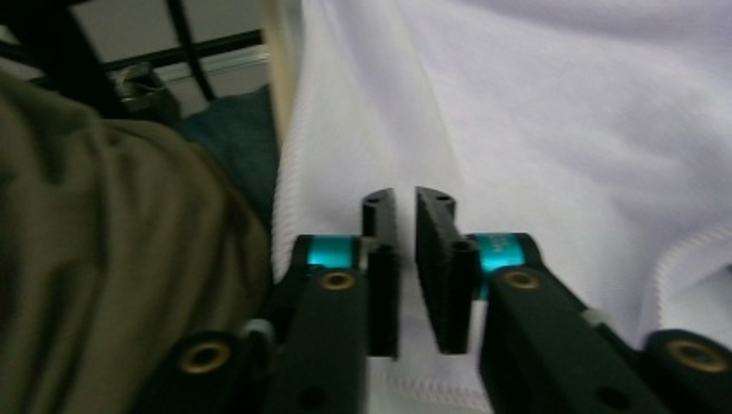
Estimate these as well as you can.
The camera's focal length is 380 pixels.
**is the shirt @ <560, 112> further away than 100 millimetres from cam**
Yes

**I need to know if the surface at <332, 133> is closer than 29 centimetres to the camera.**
Yes

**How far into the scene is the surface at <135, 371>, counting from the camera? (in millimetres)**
207 millimetres

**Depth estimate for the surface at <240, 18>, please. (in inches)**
51.8 inches

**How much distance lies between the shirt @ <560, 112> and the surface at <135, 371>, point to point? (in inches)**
11.1 inches

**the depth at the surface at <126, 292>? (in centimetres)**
21.5 centimetres

